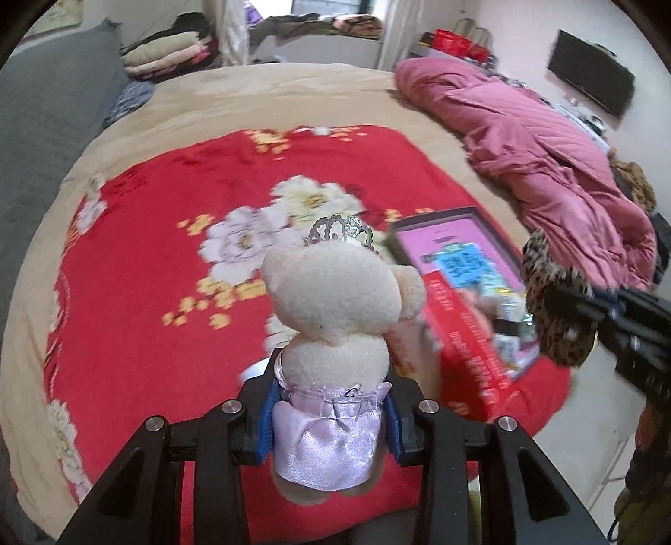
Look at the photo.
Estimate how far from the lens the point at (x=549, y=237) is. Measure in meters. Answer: ~0.478 meters
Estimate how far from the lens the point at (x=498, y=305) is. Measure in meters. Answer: ~0.314 meters
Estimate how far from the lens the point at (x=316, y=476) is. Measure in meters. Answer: ~0.068 meters
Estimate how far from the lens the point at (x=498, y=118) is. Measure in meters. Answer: ~0.633 meters
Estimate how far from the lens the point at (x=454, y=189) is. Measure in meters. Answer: ~0.562 meters
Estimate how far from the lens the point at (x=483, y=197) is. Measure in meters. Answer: ~0.595 meters
